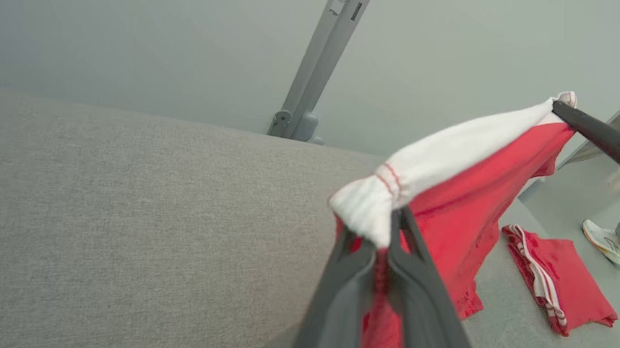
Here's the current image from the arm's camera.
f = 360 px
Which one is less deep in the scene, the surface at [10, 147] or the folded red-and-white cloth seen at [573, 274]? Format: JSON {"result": "surface at [10, 147]"}
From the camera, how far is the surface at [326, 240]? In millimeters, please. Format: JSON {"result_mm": 372}
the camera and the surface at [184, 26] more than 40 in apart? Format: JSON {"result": false}
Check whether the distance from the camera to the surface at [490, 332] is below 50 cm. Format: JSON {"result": true}
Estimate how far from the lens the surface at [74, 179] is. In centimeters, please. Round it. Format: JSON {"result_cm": 32}
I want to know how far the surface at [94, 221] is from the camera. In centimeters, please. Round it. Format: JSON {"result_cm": 30}
